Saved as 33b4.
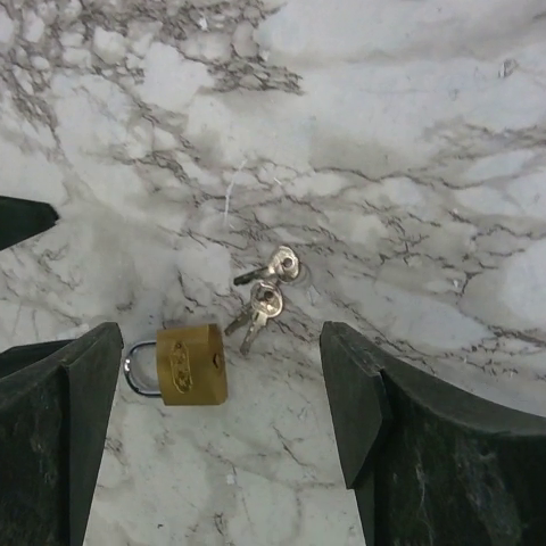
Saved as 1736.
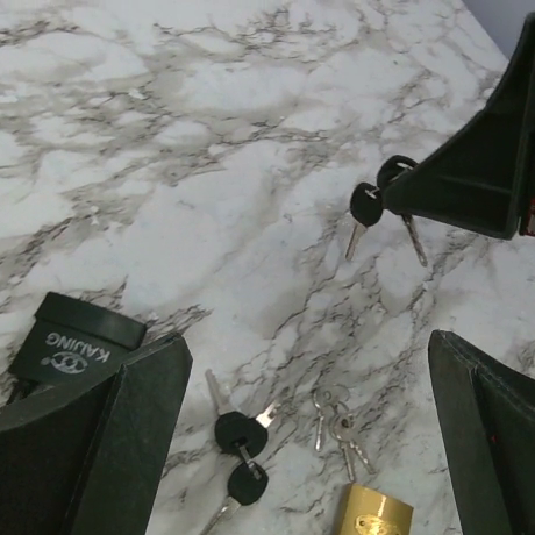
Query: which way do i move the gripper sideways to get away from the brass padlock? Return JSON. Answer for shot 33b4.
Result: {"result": "right"}
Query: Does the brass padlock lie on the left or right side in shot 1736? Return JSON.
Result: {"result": "right"}
